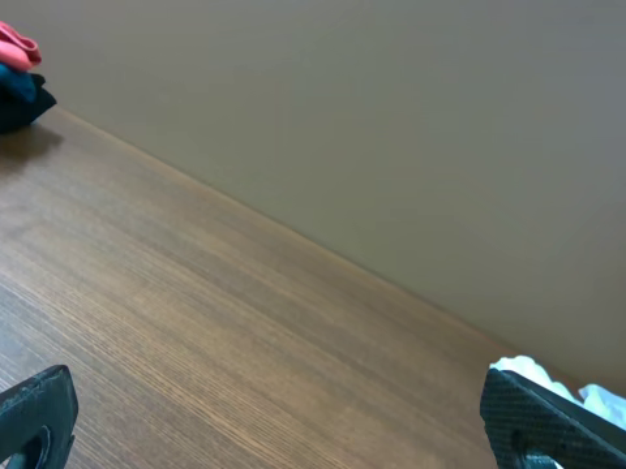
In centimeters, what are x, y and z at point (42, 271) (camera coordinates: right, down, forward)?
(-24.1, 3.3, 36.0)

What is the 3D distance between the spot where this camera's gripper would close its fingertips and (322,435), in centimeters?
27.1

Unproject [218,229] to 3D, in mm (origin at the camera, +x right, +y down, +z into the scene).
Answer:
(-128, -6, 565)

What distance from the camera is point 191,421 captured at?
0.970 feet

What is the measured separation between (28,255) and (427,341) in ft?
1.458

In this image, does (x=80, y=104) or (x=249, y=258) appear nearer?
(x=249, y=258)

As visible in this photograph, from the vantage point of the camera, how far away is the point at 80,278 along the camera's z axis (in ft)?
1.228

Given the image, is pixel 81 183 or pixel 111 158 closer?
pixel 81 183

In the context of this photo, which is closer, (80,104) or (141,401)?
(141,401)

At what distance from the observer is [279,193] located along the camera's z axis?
0.652m

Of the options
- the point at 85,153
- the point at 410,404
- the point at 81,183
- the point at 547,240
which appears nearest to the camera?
the point at 410,404

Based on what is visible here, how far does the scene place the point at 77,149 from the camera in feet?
1.983

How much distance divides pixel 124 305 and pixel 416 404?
292 millimetres

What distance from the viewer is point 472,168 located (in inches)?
22.05

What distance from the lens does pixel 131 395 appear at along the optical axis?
293mm

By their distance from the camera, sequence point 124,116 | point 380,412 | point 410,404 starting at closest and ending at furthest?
point 380,412, point 410,404, point 124,116

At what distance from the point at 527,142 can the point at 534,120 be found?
2.7 centimetres

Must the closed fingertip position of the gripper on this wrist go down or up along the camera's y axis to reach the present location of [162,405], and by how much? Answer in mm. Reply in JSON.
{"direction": "down", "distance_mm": 88}

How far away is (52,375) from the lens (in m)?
0.082

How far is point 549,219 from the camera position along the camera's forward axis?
0.551 meters

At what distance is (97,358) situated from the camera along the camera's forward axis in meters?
0.307

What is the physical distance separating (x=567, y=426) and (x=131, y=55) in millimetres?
746

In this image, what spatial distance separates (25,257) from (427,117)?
0.483 m

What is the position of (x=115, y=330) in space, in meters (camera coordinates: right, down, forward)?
(-0.163, 0.079, 0.338)

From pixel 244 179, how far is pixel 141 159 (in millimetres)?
172

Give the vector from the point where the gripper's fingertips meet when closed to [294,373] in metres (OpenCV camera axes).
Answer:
(-0.012, 0.091, 0.289)

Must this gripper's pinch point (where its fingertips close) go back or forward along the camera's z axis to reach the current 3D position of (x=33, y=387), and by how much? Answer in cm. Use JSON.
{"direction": "back", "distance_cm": 1.9}
